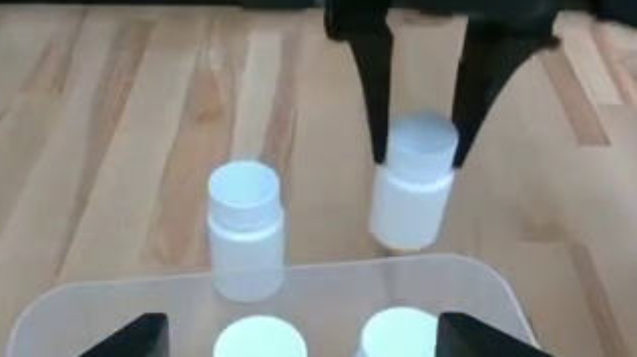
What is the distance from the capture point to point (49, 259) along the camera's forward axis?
37.3 centimetres

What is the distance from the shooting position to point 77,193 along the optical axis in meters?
0.42

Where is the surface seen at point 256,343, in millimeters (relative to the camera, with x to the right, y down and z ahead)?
(-24, 63, 245)

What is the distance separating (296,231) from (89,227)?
0.13m

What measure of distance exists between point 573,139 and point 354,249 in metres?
0.20

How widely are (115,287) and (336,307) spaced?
9.4cm

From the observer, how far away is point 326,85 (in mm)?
526

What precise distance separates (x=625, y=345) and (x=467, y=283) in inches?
4.98

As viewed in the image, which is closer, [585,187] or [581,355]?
[581,355]

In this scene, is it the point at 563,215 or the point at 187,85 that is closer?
the point at 563,215

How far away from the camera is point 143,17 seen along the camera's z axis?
604 mm

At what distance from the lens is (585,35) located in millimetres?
600

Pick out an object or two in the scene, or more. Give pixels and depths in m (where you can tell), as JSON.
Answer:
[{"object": "bottle", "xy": [414, 187], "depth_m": 0.341}, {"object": "clear basket", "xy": [49, 331]}]

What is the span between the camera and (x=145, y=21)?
59.7 cm

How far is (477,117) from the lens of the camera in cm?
33.3

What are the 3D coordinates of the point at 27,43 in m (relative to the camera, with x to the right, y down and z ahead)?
(-0.256, -0.119, 0.563)

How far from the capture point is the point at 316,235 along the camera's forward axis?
40.0cm

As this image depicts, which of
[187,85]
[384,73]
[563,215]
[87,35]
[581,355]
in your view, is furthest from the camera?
[87,35]
